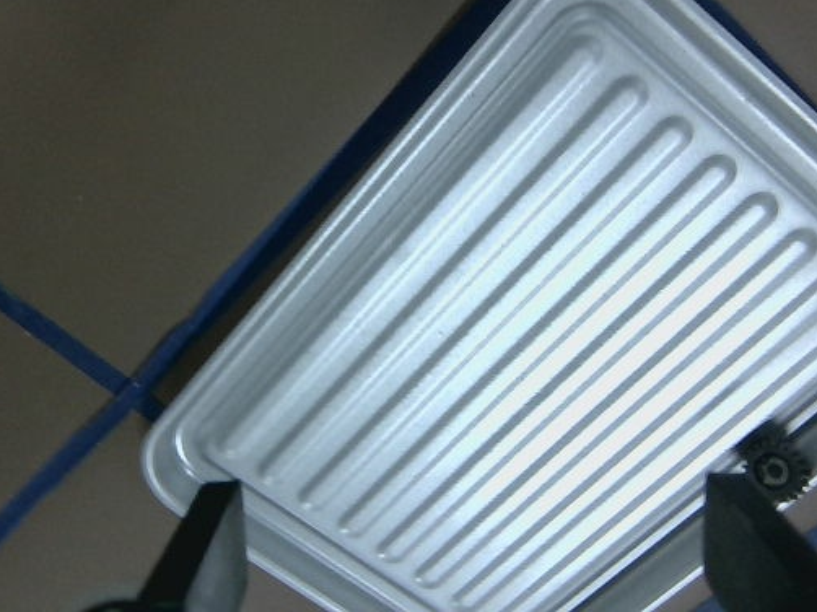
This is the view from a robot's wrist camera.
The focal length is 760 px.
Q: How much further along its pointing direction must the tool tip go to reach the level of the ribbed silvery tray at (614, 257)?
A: 11 cm.
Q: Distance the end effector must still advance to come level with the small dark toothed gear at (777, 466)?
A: 11 cm.
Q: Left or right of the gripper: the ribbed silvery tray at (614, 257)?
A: Right.
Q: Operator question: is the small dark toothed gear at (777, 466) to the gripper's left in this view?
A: Nope.
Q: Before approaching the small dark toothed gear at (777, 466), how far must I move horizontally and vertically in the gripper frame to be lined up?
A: 12 cm to the right, 4 cm down.
